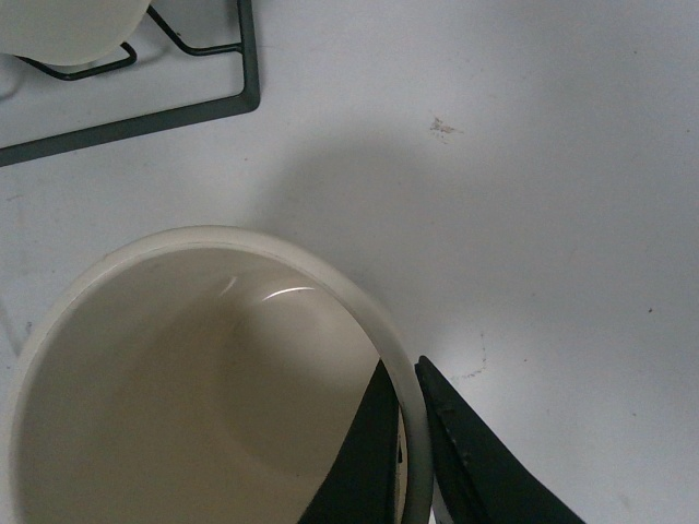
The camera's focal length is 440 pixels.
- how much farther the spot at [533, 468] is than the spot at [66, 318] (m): 0.067
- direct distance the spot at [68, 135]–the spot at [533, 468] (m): 0.248
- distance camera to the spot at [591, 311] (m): 0.159
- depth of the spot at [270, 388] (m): 0.160
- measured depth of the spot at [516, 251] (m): 0.166
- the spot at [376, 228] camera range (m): 0.177
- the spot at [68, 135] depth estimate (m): 0.205
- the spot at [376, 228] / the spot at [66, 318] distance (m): 0.115
